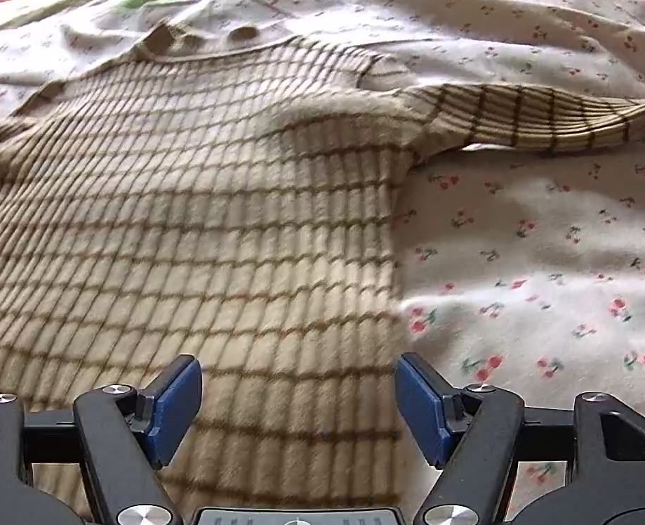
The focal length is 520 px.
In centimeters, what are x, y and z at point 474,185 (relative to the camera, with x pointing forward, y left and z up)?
(31.8, -9.6, 4.7)

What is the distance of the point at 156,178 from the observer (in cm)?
34.7

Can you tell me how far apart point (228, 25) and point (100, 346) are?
428mm

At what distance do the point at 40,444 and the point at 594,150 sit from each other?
36.8cm

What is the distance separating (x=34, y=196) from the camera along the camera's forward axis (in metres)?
0.36

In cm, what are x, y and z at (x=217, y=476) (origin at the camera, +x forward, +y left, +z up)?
(20.1, 4.3, -8.9)

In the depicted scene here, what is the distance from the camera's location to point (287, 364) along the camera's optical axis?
23.2 cm

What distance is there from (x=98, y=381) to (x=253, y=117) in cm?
22.4

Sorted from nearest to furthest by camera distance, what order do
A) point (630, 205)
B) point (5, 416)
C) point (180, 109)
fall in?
point (5, 416) < point (630, 205) < point (180, 109)

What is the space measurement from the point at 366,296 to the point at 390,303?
0.041 ft

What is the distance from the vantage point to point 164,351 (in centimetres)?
24.9

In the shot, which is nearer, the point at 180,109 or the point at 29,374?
the point at 29,374

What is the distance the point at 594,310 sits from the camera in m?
0.24

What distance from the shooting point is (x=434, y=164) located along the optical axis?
0.33 metres

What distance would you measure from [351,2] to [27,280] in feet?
1.51

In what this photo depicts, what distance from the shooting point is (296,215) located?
0.31 meters

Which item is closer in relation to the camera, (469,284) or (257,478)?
(257,478)

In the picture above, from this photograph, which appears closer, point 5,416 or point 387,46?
point 5,416

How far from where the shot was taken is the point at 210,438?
211mm

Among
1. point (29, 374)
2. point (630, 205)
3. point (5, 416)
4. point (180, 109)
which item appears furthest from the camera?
point (180, 109)

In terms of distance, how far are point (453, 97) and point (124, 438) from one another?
1.051 feet

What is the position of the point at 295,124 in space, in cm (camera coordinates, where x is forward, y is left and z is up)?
(34.6, 1.8, 9.3)

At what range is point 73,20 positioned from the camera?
0.60m
